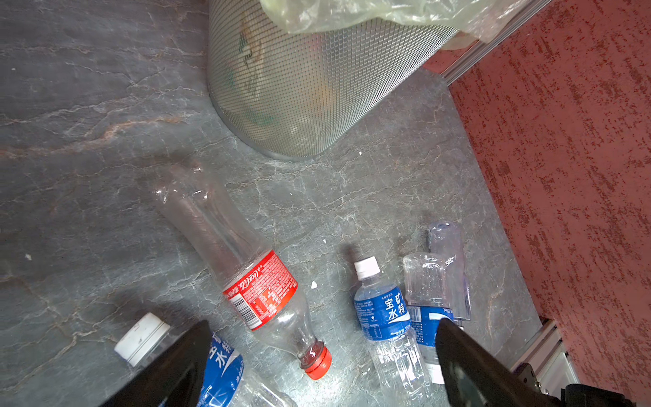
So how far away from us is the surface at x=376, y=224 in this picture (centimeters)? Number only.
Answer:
39.4
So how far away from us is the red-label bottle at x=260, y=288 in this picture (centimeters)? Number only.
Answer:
21.3
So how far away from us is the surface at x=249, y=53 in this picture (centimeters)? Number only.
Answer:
21.6
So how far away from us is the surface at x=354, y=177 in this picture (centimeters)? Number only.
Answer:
40.3
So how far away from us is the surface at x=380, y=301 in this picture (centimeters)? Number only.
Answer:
28.0
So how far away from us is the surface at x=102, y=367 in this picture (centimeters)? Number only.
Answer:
19.1
